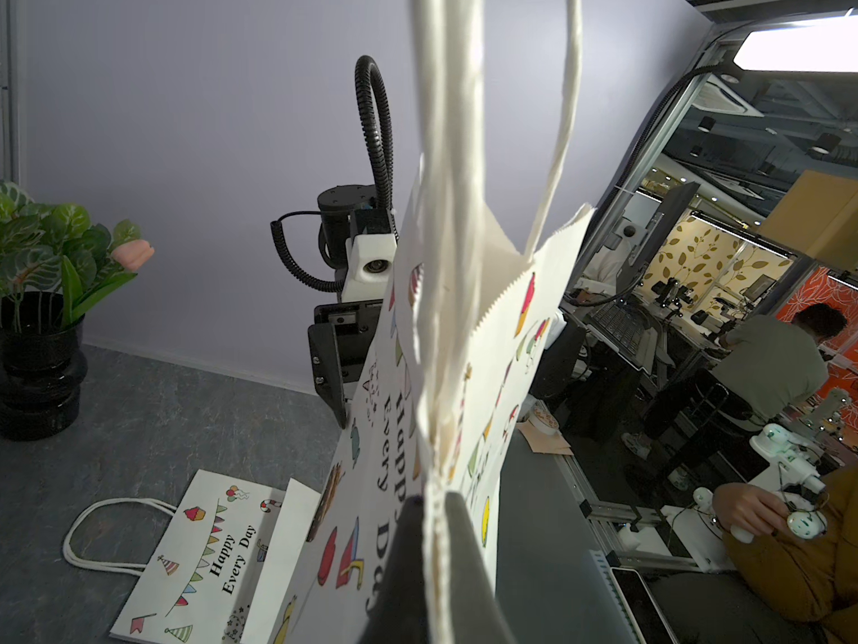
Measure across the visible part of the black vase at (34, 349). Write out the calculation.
True size: about 19.7 cm
Opposite edges: (34, 291), (34, 439)
Apparent size = 439 - 291 = 148 px
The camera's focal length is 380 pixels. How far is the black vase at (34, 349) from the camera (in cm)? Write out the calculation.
Distance from the camera = focal length * true size / apparent size = 380 * 19.7 / 148 = 50.6 cm
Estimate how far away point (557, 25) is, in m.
0.638
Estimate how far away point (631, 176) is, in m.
0.761
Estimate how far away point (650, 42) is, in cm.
67.5
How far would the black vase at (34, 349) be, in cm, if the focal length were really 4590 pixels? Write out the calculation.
Distance from the camera = focal length * true size / apparent size = 4590 * 19.7 / 148 = 611.0 cm
